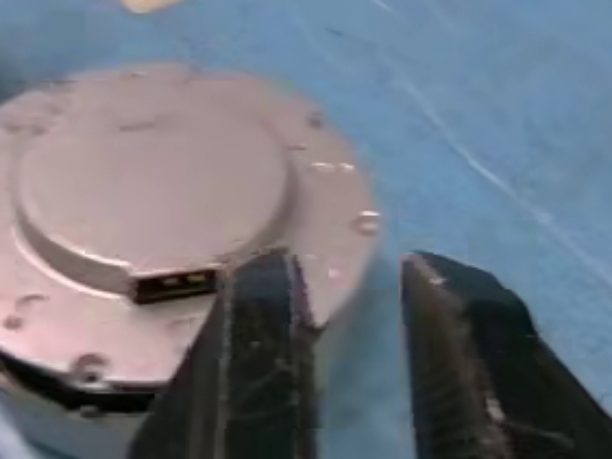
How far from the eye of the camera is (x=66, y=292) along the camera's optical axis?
16.4cm

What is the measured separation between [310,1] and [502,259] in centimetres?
12.4

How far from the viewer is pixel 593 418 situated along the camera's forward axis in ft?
0.240

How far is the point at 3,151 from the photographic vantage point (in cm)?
18.7

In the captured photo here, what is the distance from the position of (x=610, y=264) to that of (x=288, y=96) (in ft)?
0.295

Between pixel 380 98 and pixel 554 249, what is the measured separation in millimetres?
71

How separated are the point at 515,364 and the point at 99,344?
99 mm

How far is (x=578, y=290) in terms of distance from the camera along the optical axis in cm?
21.4

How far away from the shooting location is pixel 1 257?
0.169 metres

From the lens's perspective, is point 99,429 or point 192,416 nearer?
point 192,416

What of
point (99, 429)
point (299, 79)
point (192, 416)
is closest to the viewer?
point (192, 416)

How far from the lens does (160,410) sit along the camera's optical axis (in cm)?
7.4

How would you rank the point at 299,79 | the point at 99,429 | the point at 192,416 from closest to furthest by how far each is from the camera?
the point at 192,416, the point at 99,429, the point at 299,79

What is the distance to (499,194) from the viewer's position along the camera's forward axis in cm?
23.2

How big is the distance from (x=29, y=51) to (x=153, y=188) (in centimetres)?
13.5

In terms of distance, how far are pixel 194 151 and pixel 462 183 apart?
0.086 meters

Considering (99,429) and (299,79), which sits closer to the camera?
(99,429)

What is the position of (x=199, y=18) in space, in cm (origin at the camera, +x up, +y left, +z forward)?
(7.3, 3.7, 29.1)

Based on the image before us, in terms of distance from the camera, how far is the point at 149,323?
16.0 cm

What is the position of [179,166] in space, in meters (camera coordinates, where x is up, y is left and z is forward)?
(0.013, 0.026, 0.177)

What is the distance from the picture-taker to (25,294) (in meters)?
0.164

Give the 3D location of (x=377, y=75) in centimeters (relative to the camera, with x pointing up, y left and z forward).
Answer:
(4.8, -2.2, 26.7)
